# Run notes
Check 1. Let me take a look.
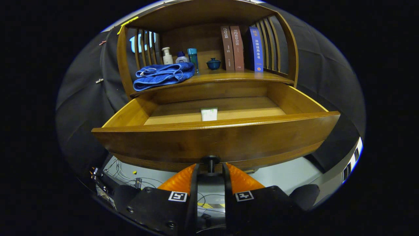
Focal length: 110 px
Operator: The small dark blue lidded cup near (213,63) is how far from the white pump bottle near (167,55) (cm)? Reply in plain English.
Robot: About 21.8 centimeters apart.
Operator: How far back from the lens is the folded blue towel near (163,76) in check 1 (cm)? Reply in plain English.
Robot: Maybe 25.2 centimeters.
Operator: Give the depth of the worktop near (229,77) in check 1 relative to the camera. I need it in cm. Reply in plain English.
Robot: Its depth is about 27.0 centimeters.
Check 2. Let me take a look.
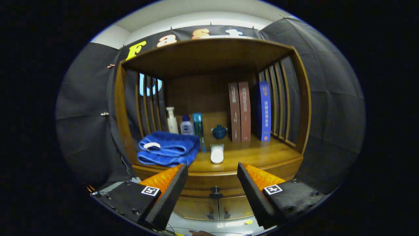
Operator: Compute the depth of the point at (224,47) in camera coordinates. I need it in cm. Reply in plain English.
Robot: That's 23.3 centimeters.
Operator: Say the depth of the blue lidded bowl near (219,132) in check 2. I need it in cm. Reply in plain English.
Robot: Roughly 45.5 centimeters.
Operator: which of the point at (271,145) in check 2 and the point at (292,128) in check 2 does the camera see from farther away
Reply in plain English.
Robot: That would be the point at (292,128) in check 2.
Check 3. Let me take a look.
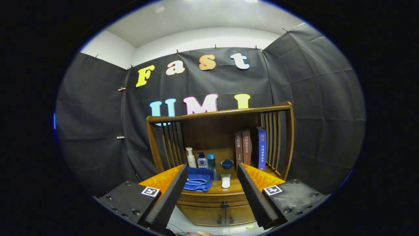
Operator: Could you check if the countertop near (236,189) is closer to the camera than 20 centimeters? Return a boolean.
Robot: false
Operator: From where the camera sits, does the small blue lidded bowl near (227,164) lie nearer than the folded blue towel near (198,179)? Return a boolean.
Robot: false
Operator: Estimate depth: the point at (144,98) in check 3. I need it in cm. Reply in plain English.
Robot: 103.8 centimeters from the camera.
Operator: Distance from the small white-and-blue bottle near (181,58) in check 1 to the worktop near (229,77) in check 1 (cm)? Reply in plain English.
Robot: Roughly 29.7 centimeters.
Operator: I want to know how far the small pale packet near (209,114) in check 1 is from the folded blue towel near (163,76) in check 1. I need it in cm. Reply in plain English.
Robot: About 18.4 centimeters, straight-line.
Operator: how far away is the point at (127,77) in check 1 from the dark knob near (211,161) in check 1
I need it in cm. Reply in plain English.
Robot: About 36.5 centimeters, straight-line.
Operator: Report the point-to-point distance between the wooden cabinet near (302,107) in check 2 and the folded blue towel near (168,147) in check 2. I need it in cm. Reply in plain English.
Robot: Somewhere around 41.4 centimeters.
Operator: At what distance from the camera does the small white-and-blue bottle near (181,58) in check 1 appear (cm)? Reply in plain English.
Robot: Roughly 39.4 centimeters from the viewpoint.
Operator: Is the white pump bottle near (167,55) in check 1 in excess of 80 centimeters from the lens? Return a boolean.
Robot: false
